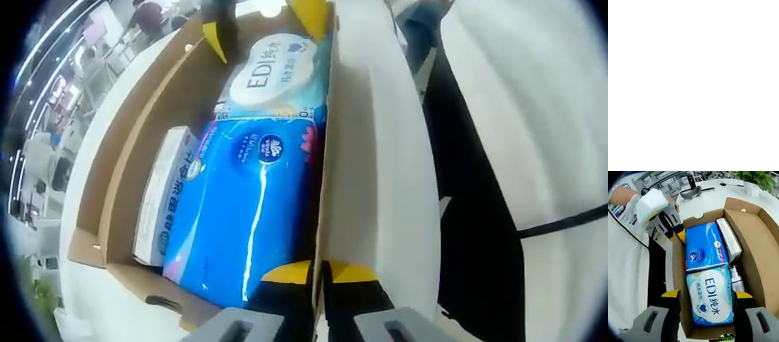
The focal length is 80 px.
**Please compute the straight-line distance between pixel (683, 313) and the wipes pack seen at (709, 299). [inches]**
2.4 inches

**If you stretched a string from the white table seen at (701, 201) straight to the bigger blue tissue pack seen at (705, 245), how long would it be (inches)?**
15.8 inches

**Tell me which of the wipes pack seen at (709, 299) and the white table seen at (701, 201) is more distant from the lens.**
the white table

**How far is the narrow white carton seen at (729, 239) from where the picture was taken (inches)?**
6.0 inches

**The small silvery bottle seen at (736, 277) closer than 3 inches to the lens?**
no

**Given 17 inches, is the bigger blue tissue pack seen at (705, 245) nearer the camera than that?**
yes

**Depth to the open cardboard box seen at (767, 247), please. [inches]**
4.3 inches

